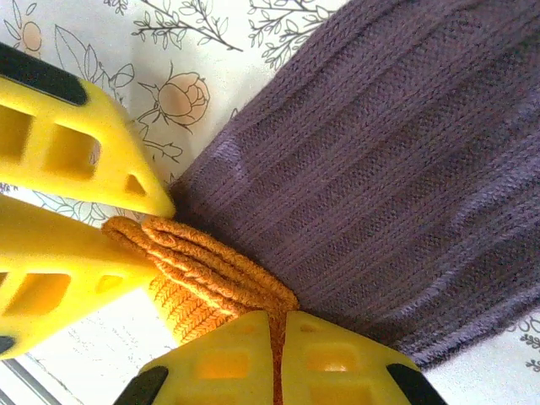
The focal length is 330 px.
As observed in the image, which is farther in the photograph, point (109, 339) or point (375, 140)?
point (109, 339)

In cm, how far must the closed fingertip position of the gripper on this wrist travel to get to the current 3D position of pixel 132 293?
6.6

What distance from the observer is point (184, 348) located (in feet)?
0.23

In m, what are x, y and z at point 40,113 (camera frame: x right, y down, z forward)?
(-0.048, -0.018, 0.067)

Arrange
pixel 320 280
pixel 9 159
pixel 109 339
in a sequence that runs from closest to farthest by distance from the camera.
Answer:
pixel 9 159, pixel 320 280, pixel 109 339

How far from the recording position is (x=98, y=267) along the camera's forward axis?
0.264ft

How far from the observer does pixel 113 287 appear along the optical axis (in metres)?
0.09

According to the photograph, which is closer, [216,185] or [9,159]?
[9,159]

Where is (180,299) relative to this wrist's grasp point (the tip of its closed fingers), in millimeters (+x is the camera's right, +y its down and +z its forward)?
(-28, -8, 2)

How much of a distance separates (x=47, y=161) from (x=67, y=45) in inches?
2.83

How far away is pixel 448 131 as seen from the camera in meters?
0.07

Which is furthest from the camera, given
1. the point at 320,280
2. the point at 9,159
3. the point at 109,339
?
the point at 109,339

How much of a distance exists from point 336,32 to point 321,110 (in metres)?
0.02

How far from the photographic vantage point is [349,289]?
0.09 meters

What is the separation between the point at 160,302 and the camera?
3.90 inches

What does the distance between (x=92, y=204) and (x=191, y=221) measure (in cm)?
5.1

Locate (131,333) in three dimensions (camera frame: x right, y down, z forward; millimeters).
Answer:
(-58, 54, 133)

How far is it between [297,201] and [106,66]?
0.270ft

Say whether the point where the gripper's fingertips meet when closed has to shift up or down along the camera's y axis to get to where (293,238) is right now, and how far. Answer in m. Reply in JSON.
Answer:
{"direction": "up", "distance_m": 0.026}

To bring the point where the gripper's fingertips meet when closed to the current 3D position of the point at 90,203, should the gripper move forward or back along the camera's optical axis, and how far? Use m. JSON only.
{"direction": "forward", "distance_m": 0.035}

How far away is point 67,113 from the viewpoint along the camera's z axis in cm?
7.0

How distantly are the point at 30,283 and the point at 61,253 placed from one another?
14 millimetres

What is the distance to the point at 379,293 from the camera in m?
0.09

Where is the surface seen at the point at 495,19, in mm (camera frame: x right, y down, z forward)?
(48, -39, 69)

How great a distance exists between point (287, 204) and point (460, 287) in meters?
0.05

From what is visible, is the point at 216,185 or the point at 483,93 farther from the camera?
the point at 216,185

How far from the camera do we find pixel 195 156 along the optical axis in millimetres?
105
